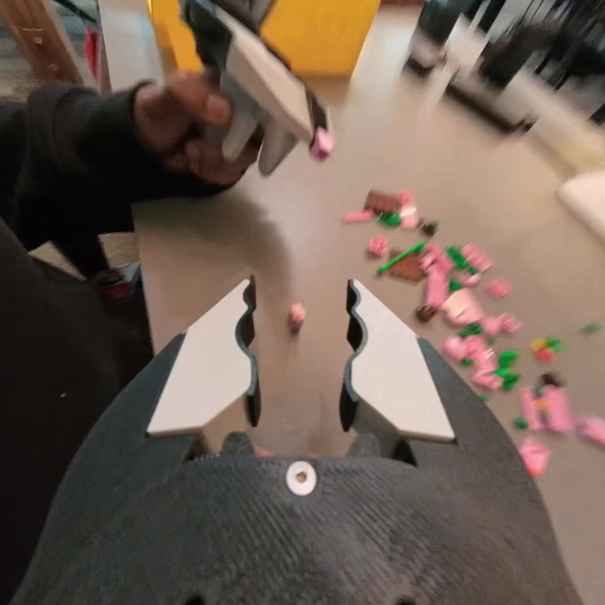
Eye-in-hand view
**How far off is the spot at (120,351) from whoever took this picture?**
Seen from the camera, the spot at (120,351) lies at a depth of 17.0 cm.

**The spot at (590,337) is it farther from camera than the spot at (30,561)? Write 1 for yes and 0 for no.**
1

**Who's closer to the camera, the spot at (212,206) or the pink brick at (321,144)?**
Comparing how far the spot at (212,206) and the pink brick at (321,144) are from the camera, the nearer is the pink brick at (321,144).

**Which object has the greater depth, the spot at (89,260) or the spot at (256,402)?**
Looking at the spot at (89,260) and the spot at (256,402), the one further back is the spot at (89,260).

